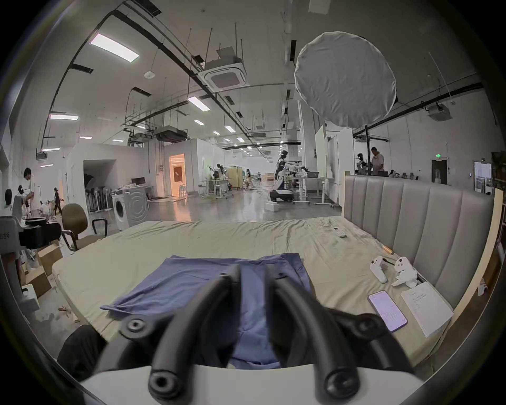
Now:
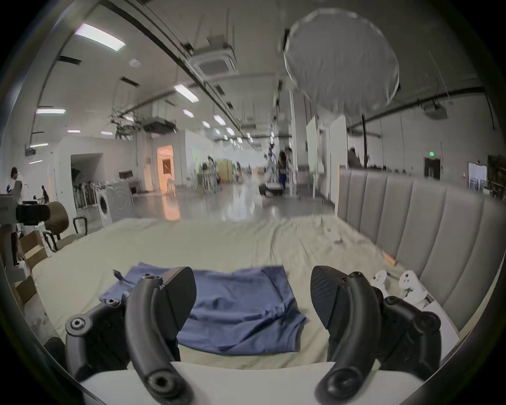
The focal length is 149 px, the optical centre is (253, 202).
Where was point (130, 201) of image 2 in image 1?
[146, 206]
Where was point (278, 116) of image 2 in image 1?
[286, 124]
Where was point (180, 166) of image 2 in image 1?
[192, 173]
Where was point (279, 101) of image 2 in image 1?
[287, 110]
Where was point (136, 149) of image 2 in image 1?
[149, 156]
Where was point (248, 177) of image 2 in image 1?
[258, 184]
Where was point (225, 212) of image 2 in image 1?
[236, 217]
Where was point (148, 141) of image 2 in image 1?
[160, 148]
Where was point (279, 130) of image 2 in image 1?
[288, 138]
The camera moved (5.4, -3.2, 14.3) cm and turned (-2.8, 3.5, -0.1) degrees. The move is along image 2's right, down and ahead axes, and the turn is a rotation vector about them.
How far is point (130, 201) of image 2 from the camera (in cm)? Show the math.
Match in image 1: (146, 206)
Lens distortion: too large to triangulate
Depth by eye ≈ 229.4 cm
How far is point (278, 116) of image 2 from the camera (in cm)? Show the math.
Match in image 1: (286, 124)
Lens distortion: too large to triangulate
Depth by eye ≈ 674.1 cm
